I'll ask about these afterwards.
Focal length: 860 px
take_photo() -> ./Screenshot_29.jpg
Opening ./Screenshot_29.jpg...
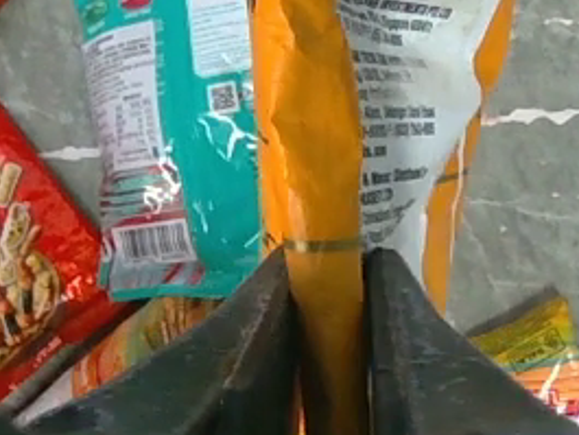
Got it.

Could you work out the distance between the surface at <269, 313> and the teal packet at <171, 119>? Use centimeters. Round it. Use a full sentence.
A string stretched from the surface at <269, 313> to the teal packet at <171, 119> would measure 25 cm.
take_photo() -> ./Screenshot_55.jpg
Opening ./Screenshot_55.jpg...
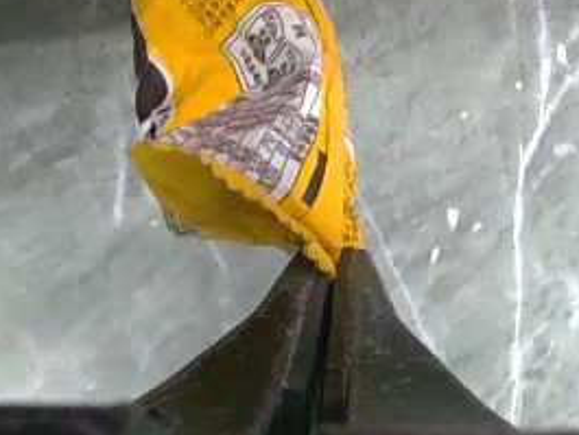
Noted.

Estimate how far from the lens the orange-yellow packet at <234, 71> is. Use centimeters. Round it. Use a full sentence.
The range from the camera to the orange-yellow packet at <234, 71> is 15 cm.
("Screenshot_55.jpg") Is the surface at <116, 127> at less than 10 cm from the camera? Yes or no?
No.
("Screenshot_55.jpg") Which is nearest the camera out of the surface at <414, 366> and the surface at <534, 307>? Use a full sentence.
Looking at the surface at <414, 366> and the surface at <534, 307>, what sits nearer the lens is the surface at <414, 366>.
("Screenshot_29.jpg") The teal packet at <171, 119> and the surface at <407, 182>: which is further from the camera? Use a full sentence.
Looking at the teal packet at <171, 119> and the surface at <407, 182>, the one further back is the teal packet at <171, 119>.
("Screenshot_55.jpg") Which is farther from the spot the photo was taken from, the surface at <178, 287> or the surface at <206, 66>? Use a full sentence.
Seen from the camera, of the surface at <178, 287> and the surface at <206, 66> the further one is the surface at <178, 287>.
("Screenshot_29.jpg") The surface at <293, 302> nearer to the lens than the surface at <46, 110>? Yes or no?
Yes.
